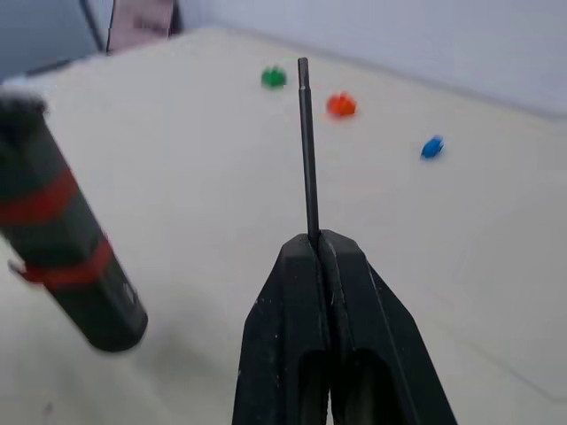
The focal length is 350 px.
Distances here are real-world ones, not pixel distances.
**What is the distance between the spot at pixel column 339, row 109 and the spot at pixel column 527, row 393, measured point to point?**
approx. 414 millimetres

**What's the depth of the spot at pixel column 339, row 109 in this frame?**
approx. 530 millimetres

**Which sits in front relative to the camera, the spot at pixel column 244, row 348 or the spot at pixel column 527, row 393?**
the spot at pixel column 244, row 348

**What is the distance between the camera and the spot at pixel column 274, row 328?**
approx. 63 millimetres

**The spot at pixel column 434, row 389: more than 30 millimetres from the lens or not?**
yes

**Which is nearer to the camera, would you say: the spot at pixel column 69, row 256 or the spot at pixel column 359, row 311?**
the spot at pixel column 359, row 311

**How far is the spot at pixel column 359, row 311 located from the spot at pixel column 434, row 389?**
approx. 17 millimetres

